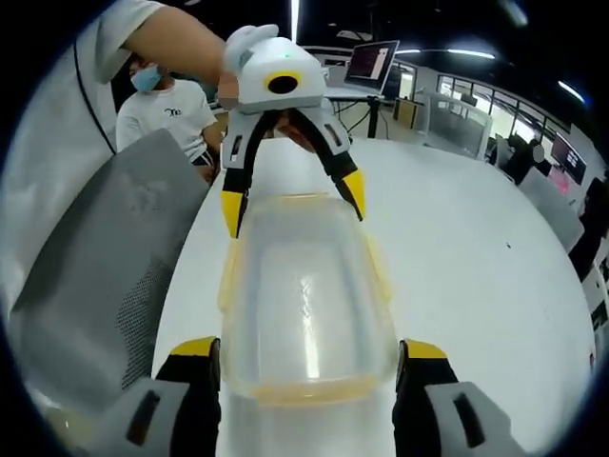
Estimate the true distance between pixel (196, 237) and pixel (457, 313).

My estimate is 36.7 centimetres.

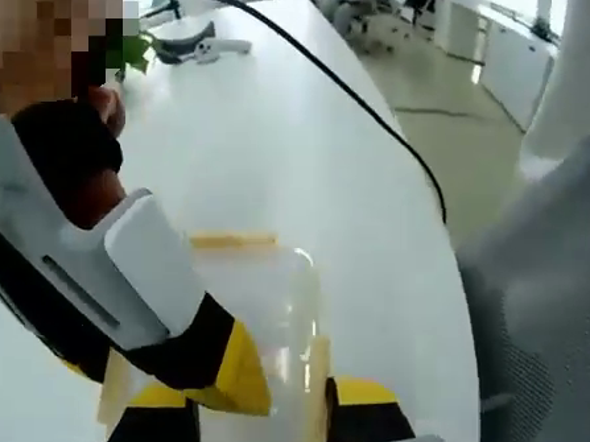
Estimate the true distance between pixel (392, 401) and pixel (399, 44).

My estimate is 360.9 centimetres.

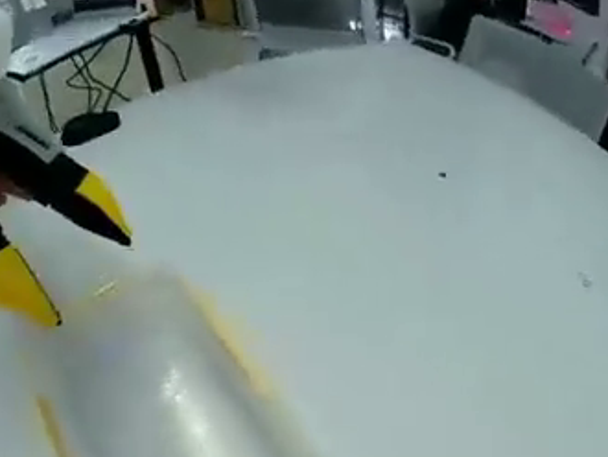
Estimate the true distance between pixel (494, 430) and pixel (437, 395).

My estimate is 5.3 centimetres.

